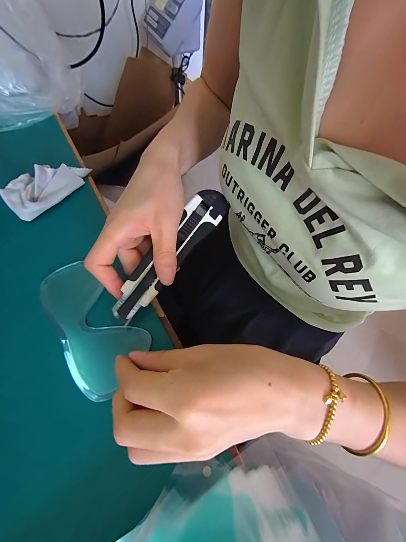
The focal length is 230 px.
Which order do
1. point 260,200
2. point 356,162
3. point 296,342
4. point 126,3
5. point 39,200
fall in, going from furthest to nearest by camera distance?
point 126,3, point 296,342, point 39,200, point 260,200, point 356,162

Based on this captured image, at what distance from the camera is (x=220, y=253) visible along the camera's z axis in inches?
13.40

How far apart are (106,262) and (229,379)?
13.7 cm

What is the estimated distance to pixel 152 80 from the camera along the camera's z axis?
3.727ft

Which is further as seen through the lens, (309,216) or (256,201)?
(256,201)

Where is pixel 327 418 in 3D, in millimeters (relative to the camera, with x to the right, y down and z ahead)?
(83, 98, 152)

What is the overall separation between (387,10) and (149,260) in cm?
20.6

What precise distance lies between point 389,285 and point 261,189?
0.373ft

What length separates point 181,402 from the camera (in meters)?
0.124

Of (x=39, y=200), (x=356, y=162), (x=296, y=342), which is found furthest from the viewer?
(x=296, y=342)

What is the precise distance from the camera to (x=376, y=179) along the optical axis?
0.120 meters

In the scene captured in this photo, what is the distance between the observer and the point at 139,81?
1.090m

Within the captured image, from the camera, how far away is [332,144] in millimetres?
133

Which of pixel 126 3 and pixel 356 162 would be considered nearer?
pixel 356 162

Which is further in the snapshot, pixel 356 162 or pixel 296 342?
pixel 296 342

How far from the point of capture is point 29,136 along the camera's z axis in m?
0.401

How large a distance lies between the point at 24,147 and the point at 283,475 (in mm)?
569

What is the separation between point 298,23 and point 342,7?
26 millimetres

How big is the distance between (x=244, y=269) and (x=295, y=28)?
0.783ft

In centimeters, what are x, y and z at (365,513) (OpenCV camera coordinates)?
(22.8, 34.0, 32.1)

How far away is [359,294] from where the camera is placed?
16.7 centimetres

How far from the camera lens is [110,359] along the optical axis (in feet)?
0.672

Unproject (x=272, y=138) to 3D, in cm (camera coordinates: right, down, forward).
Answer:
(5.1, -9.8, 17.0)
